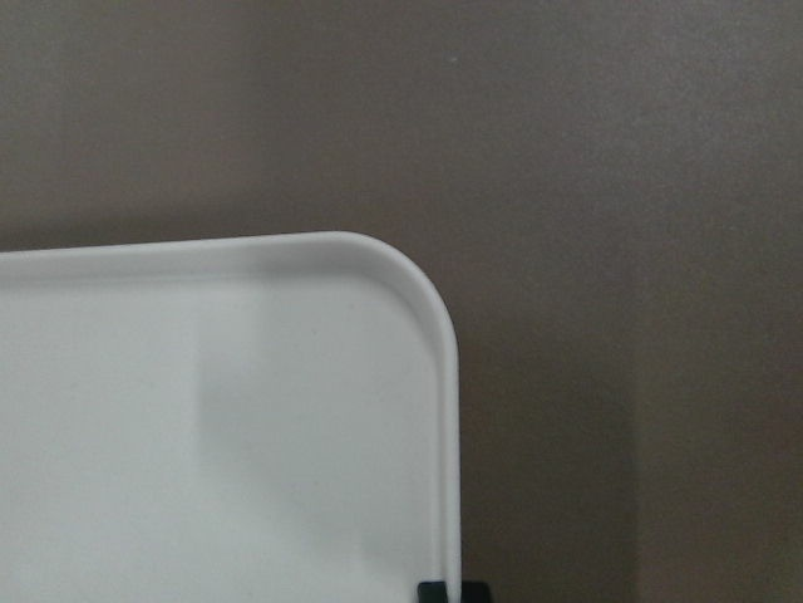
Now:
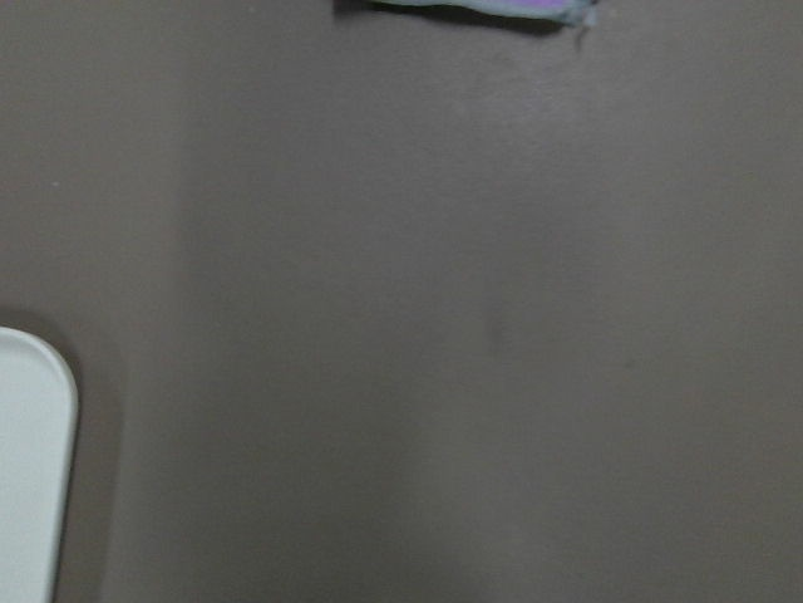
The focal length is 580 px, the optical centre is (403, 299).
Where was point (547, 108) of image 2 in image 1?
out of view
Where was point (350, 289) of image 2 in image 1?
out of view
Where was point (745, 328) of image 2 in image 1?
out of view
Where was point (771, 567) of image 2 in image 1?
out of view
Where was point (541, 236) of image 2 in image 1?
out of view
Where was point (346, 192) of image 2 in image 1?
out of view
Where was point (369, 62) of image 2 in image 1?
out of view
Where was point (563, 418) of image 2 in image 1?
out of view
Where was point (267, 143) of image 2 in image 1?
out of view
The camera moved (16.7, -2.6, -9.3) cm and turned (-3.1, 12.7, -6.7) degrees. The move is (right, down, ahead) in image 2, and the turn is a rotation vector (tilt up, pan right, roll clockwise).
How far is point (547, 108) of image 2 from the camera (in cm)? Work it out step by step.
In image 1: out of view, so can't triangulate
Estimated depth ~ 27.8 cm
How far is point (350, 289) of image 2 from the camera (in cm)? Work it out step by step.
In image 1: out of view, so can't triangulate
Estimated depth ~ 27.9 cm
